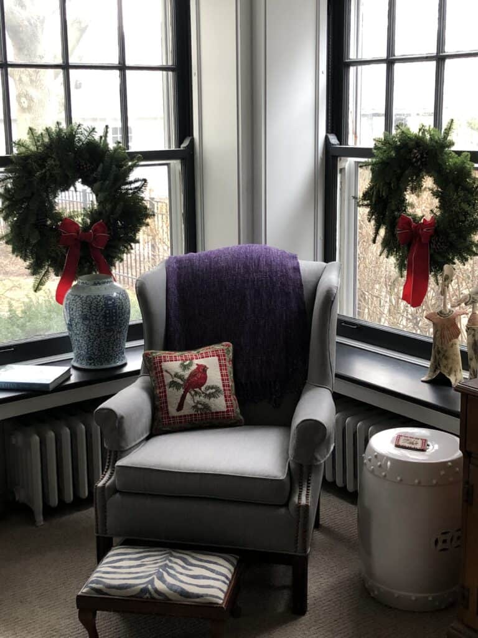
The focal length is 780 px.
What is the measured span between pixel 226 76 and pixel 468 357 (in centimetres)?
158

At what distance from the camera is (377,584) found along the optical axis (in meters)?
2.45

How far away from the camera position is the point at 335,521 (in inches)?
117

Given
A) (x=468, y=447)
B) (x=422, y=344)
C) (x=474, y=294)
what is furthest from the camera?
(x=422, y=344)

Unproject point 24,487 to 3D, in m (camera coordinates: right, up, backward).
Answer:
(-0.83, -0.66, -3.03)

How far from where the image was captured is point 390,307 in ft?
10.7

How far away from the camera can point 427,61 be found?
9.67ft

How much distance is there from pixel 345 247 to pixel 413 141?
77 cm

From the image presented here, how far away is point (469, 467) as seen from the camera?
6.98 ft

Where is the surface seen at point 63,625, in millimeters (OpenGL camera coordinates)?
(-535, -933, -2375)

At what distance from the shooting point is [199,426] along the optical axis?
2703mm

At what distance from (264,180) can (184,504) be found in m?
1.52

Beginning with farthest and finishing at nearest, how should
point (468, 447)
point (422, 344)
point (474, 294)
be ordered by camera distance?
point (422, 344)
point (474, 294)
point (468, 447)

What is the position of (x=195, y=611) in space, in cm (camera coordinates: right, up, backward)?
(-12, -78, -208)

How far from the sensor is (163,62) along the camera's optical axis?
3.39m

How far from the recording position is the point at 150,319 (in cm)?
284

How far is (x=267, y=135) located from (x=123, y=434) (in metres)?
1.49

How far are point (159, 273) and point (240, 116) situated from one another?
0.85m

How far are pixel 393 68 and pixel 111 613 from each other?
7.41ft

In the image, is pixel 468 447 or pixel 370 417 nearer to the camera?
pixel 468 447

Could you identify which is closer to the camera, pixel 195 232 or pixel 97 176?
pixel 97 176

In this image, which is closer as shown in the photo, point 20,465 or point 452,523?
point 452,523

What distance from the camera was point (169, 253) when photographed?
356 centimetres
